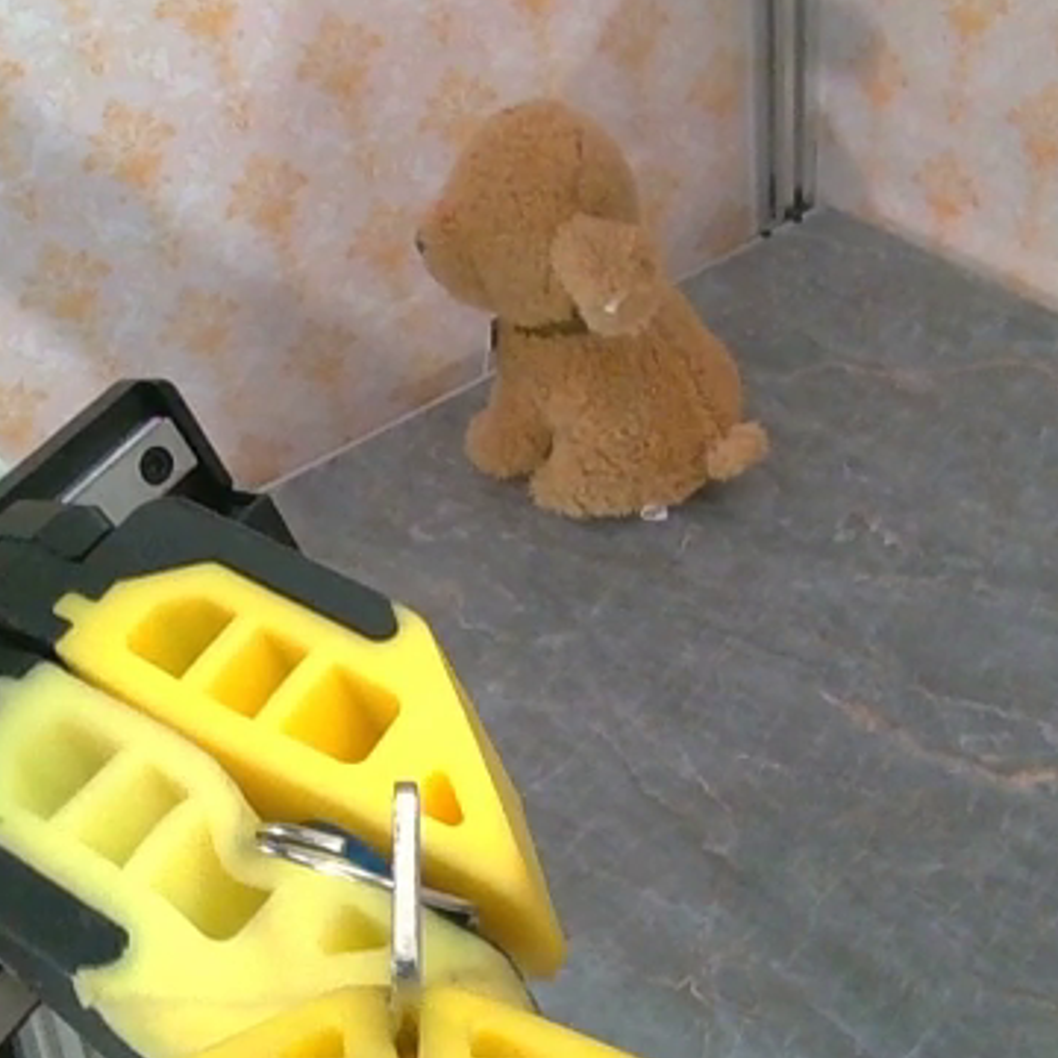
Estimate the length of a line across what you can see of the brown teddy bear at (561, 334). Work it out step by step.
Actual size ≈ 22.9 cm
Opposite edges: (465, 153), (659, 516)
Size in the image = √((659 - 465)² + (516 - 153)²) = 412 px
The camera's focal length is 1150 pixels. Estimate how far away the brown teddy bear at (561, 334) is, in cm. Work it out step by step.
Distance from the camera = focal length × actual size / size in the image = 1150 × 22.9 / 412 = 63.9 cm
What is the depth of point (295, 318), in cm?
80.7
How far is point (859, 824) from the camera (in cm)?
51.7
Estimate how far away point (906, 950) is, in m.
0.473
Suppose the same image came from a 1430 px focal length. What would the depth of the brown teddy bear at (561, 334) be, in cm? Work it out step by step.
Distance from the camera = focal length × actual size / size in the image = 1430 × 22.9 / 412 = 79.5 cm
